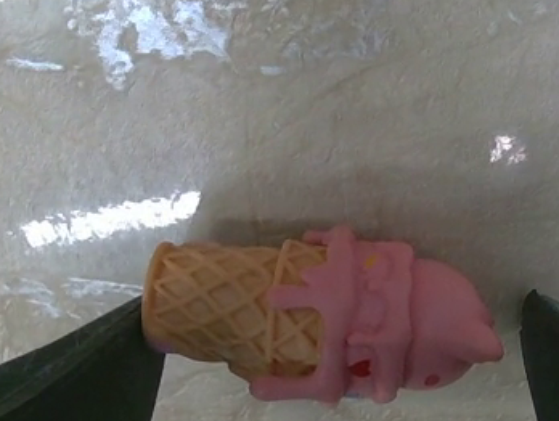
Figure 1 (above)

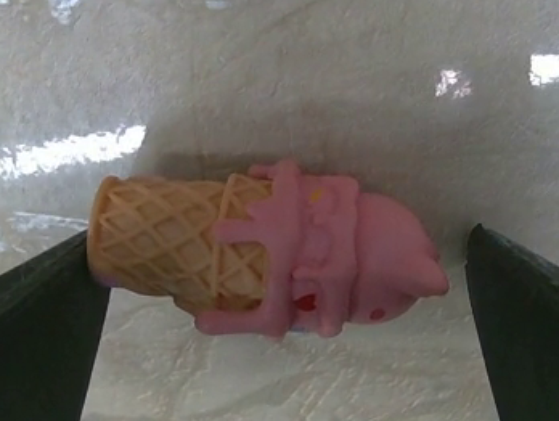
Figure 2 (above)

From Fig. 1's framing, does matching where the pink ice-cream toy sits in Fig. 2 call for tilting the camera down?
yes
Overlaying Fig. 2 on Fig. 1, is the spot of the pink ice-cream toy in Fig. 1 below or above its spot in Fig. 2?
below
